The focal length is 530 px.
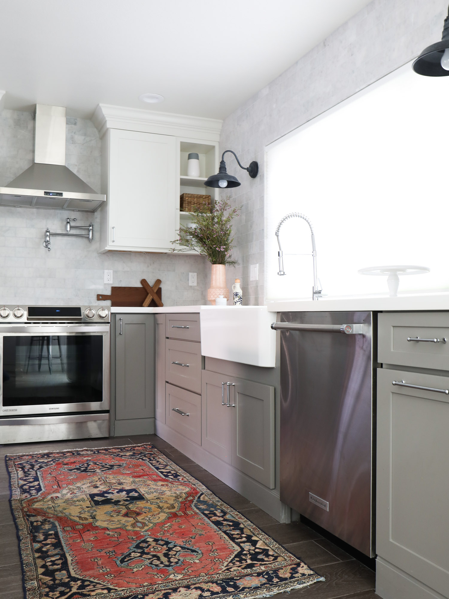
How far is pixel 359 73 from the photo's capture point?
269cm

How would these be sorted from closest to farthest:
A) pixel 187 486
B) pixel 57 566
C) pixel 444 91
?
pixel 57 566 → pixel 444 91 → pixel 187 486

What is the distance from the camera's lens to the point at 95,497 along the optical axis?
2.47 metres

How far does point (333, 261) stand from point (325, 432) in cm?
131

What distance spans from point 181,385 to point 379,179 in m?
1.71

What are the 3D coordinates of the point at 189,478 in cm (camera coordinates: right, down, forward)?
(-18, 95, 279)

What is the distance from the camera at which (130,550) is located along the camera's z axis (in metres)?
1.92

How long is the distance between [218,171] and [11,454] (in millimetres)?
2313

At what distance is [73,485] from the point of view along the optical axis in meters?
2.65

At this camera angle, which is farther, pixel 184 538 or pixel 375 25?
pixel 375 25

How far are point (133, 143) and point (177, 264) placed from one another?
1.05m

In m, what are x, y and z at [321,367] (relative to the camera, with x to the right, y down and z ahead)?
(0.35, 0.24, 1.90)

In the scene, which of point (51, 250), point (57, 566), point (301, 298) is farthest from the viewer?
point (51, 250)

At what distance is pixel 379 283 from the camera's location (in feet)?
8.45

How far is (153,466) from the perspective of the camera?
9.93ft

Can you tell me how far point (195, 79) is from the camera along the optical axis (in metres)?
3.54

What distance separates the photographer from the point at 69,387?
3.71 m

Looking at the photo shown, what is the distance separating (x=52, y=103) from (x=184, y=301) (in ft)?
6.13

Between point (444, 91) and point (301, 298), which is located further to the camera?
point (301, 298)

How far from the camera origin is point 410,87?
2.39 metres

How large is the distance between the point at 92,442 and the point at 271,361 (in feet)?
6.35

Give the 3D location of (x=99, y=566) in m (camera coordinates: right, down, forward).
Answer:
(-0.43, 0.91, 1.79)
